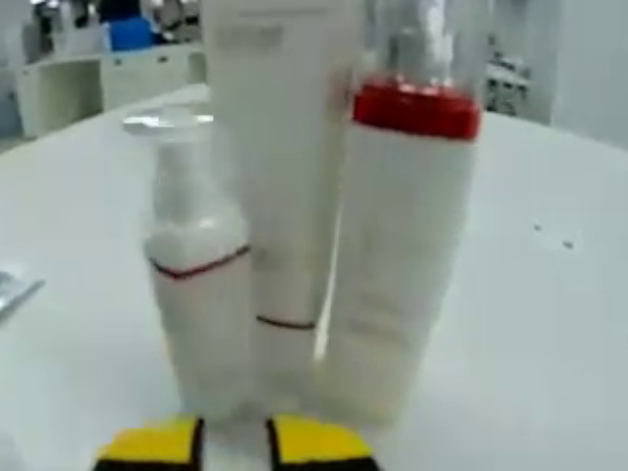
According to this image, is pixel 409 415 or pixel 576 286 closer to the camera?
pixel 409 415

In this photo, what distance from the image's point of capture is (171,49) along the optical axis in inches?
93.79

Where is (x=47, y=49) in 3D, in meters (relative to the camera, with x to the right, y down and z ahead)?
(-2.419, -1.799, 2.981)

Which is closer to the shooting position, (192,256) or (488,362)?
(192,256)

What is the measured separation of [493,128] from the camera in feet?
2.288

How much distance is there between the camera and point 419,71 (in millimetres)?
104

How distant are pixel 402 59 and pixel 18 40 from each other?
4200 millimetres

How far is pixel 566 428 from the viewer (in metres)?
0.158

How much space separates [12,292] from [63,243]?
0.069 meters

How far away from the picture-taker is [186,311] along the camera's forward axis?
0.123 metres

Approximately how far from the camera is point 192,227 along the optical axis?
0.373ft

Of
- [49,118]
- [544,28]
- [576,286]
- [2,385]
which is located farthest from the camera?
[49,118]

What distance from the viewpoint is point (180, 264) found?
0.377ft

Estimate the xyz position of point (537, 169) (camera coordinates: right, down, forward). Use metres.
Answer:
(0.313, -0.089, 0.504)

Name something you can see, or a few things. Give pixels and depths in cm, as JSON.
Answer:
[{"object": "pump bottle", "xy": [403, 241], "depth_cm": 11.8}, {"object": "tube", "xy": [276, 86], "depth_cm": 12.2}]

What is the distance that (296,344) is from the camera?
169mm

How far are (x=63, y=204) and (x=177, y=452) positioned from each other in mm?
332

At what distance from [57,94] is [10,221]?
352.9cm
